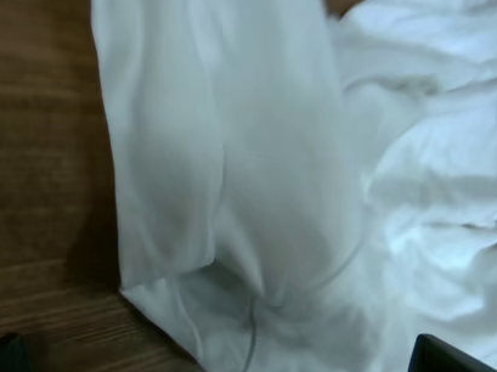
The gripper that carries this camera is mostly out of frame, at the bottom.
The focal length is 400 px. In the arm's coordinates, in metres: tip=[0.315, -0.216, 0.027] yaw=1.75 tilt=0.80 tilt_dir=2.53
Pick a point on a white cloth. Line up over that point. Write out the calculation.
White cloth: pixel (323, 261)
Going straight down, the gripper lands at: (144, 325)
Gap right in the picture ≈ 0.052 m
Gap up in the picture ≈ 0.021 m
Picture right, in the arm's axes = (cos(yaw), sin(yaw)) = (cos(1.75), sin(1.75)) = (-0.178, 0.984)
Picture up, in the arm's axes = (-sin(yaw), cos(yaw)) = (-0.984, -0.178)
Move = gap right × picture right + gap up × picture up = 0.052 × (-0.178, 0.984) + 0.021 × (-0.984, -0.178) = (-0.030, 0.047) m
Target = tip + move = (0.315, -0.216) + (-0.030, 0.047) = (0.285, -0.169) m
Length of the move = √((-0.030)² + 0.047²) = 0.056 m
Lined up before the move (within 0.02 m)? 0.056 ≥ 0.02, so no
